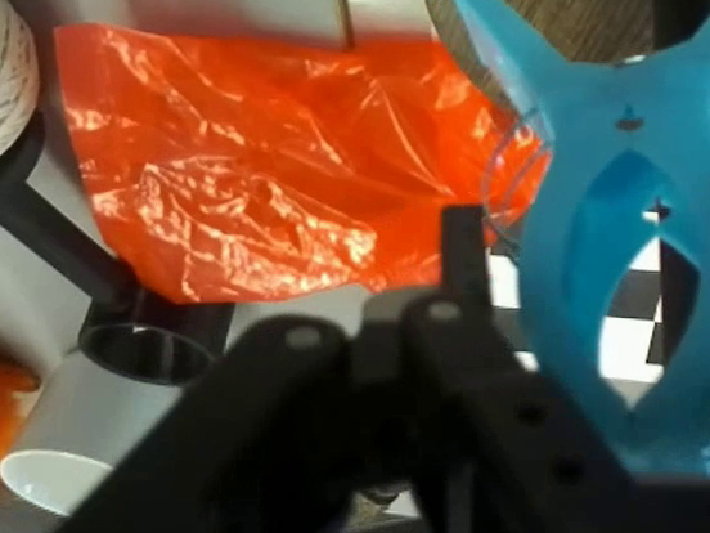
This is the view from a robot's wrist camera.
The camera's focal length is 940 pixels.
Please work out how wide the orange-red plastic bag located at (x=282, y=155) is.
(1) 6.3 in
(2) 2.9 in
1
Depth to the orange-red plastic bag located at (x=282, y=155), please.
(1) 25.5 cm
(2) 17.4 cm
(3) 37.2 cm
3
